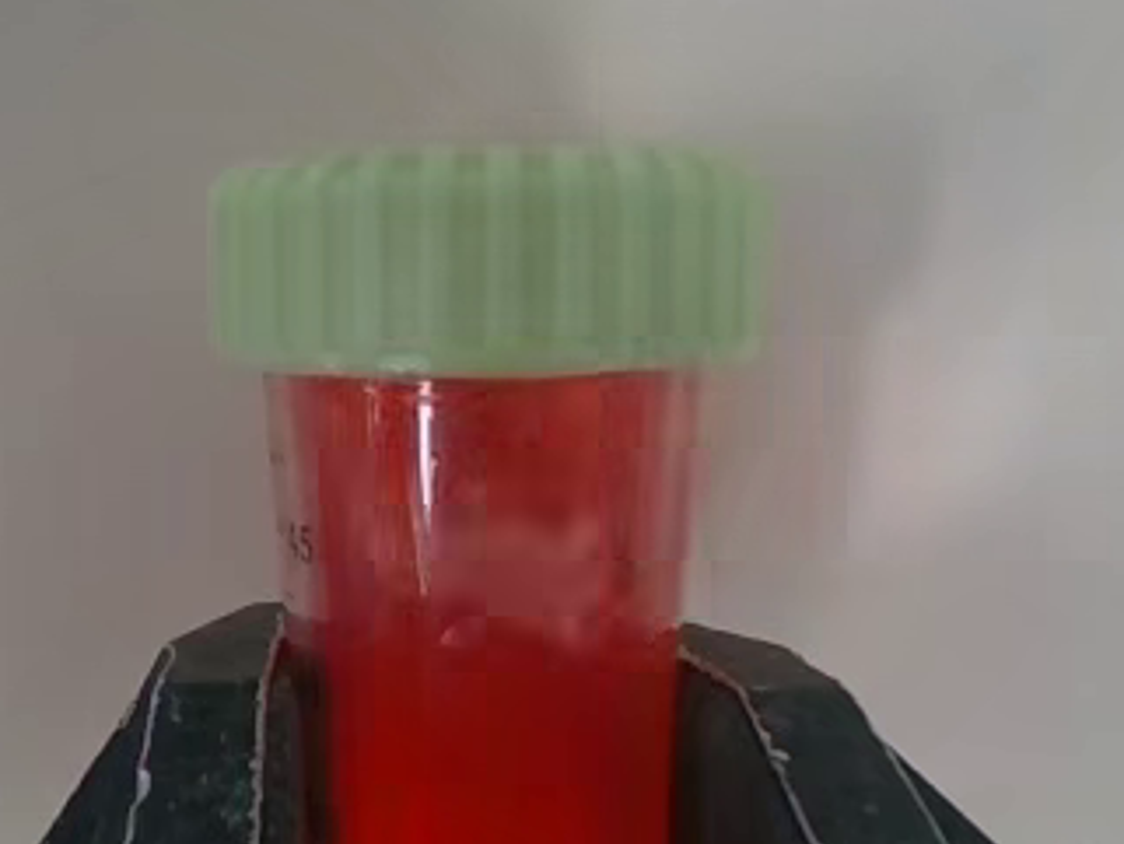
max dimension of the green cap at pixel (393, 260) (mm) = 34
